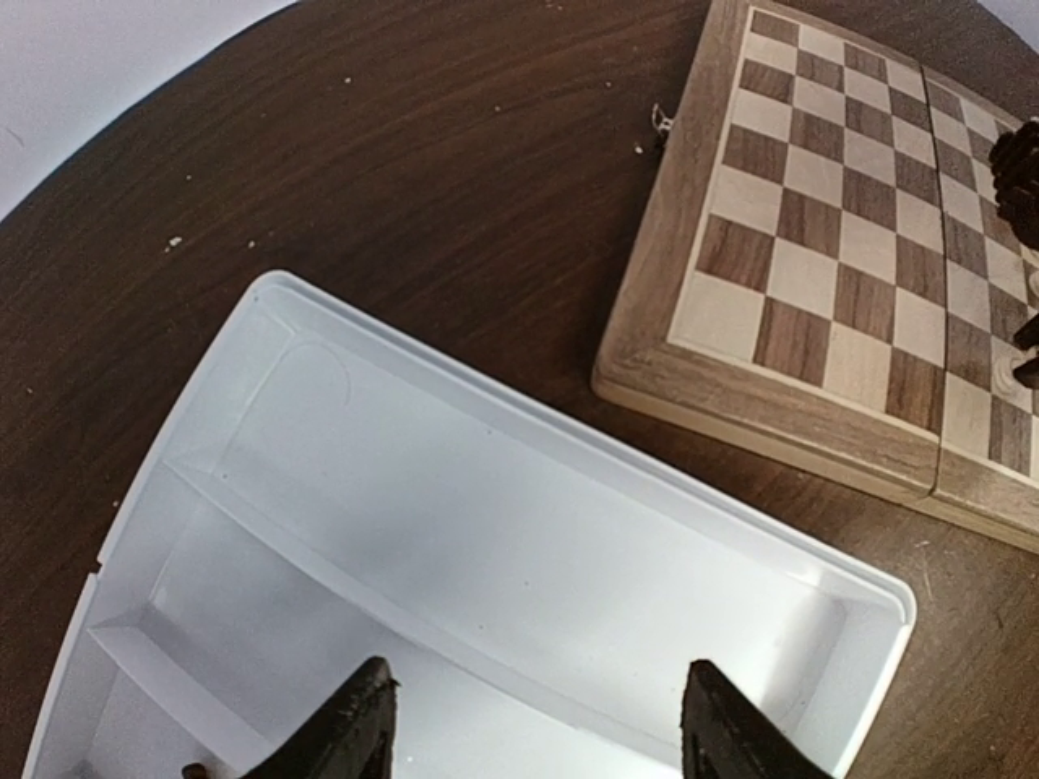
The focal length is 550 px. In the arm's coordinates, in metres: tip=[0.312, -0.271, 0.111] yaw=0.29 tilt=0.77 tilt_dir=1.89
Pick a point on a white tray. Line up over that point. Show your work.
White tray: at (344, 499)
Where the gripper would land: (546, 643)
Offset right in the picture ≈ -0.078 m
Offset up in the picture ≈ 0.050 m
Picture right, in the arm's axes = (cos(yaw), sin(yaw)) = (cos(0.29), sin(0.29)) = (0.958, 0.286)
Picture up, in the arm's axes = (-sin(yaw), cos(yaw)) = (-0.286, 0.958)
Move = offset right × picture right + offset up × picture up = -0.078 × (0.958, 0.286) + 0.050 × (-0.286, 0.958) = (-0.089, 0.026) m
Target = tip + move = (0.312, -0.271) + (-0.089, 0.026) = (0.223, -0.245) m
Distance to move = √((-0.089)² + 0.026²) = 0.093 m
Lined up before moving (within 0.02 m)? 0.093 ≥ 0.02, so no
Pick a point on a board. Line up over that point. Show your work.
Board: at (823, 299)
Where the gripper would land: (546, 643)
Offset right in the picture ≈ 0.112 m
Offset up in the picture ≈ 0.126 m
Picture right, in the arm's axes = (cos(yaw), sin(yaw)) = (cos(0.29), sin(0.29)) = (0.958, 0.286)
Picture up, in the arm's axes = (-sin(yaw), cos(yaw)) = (-0.286, 0.958)
Move = offset right × picture right + offset up × picture up = 0.112 × (0.958, 0.286) + 0.126 × (-0.286, 0.958) = (0.071, 0.153) m
Target = tip + move = (0.312, -0.271) + (0.071, 0.153) = (0.383, -0.118) m
Distance to move = √(0.071² + 0.153²) = 0.169 m
Lined up before moving (within 0.02 m)? 0.169 ≥ 0.02, so no
